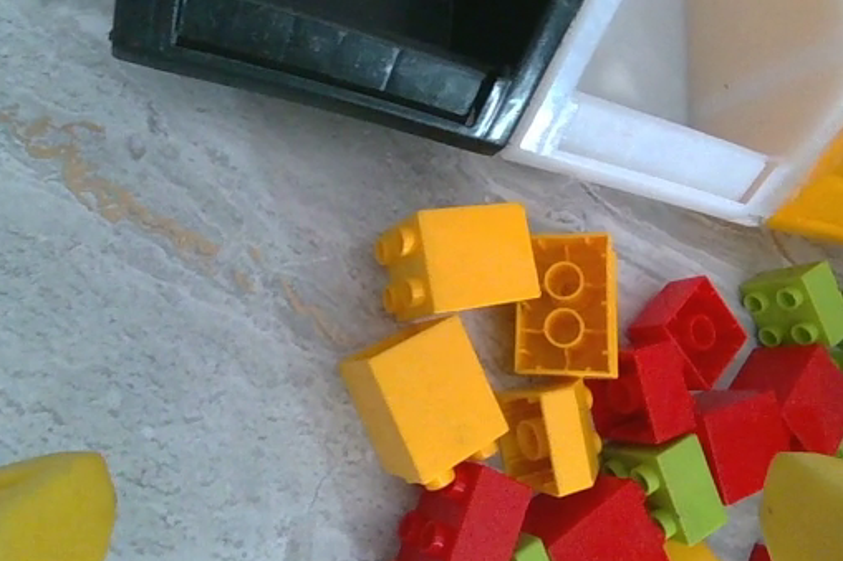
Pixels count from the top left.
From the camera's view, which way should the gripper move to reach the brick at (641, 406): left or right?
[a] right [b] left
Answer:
a
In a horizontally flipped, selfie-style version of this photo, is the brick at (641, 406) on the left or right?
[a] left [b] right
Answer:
a
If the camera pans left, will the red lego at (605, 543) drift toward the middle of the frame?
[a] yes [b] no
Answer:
b
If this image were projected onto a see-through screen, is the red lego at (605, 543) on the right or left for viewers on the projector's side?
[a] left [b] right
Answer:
b
